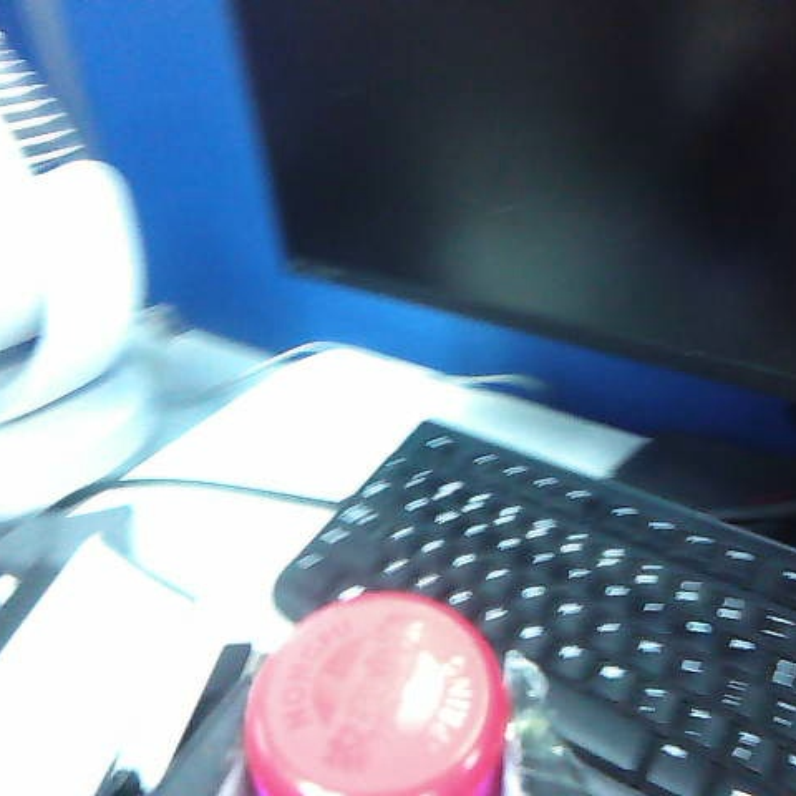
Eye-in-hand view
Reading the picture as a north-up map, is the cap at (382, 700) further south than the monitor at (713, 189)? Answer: yes
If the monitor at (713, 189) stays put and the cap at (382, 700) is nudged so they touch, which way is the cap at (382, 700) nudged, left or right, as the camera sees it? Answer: right
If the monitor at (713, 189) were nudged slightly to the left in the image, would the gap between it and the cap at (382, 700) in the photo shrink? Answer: yes
